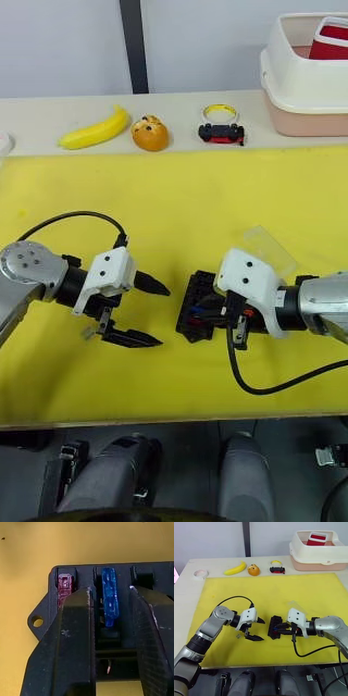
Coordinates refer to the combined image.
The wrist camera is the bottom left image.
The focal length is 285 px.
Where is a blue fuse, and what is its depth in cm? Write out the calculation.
Location: (107, 594)
Edge pixels: (108, 567), (112, 626)
Apparent size = √((112 − 108)² + (626 − 567)²) = 59 px
True size ≈ 2.3 cm
Distance from the camera = focal length × true size ÷ apparent size = 285 × 2.3 ÷ 59 = 11.1 cm
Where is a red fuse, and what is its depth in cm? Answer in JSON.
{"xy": [66, 583], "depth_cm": 11.3}
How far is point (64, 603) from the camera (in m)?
0.083
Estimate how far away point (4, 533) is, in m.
0.151
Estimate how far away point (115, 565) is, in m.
0.117
